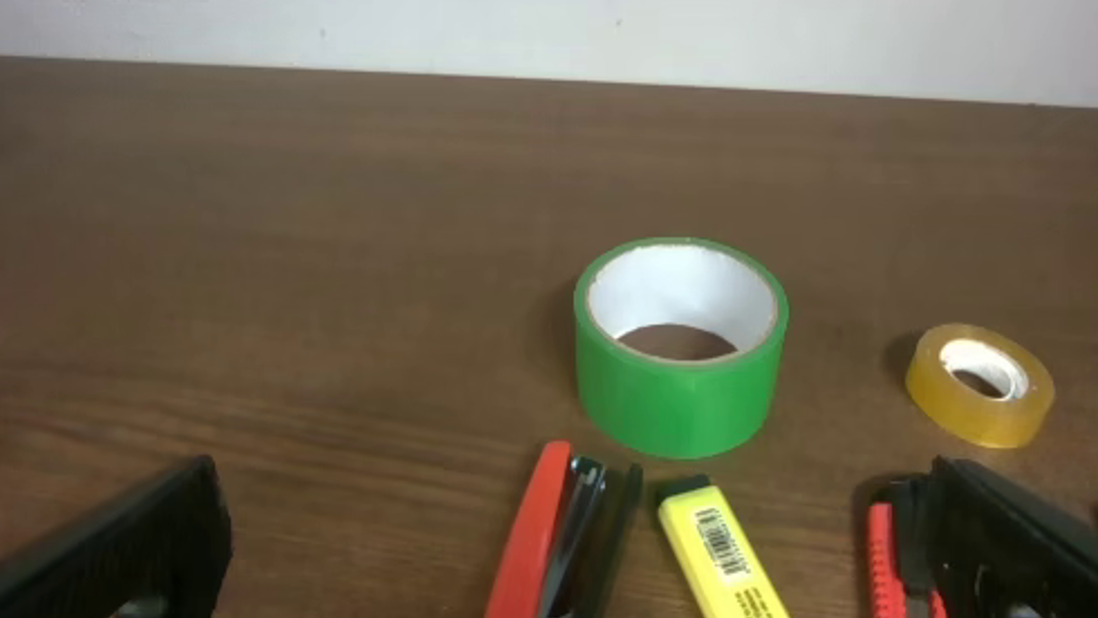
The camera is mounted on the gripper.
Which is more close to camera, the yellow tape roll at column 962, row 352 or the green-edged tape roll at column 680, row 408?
The green-edged tape roll is closest.
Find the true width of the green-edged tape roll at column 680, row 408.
About 8.0 cm.
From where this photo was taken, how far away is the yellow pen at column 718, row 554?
About 24.5 cm.
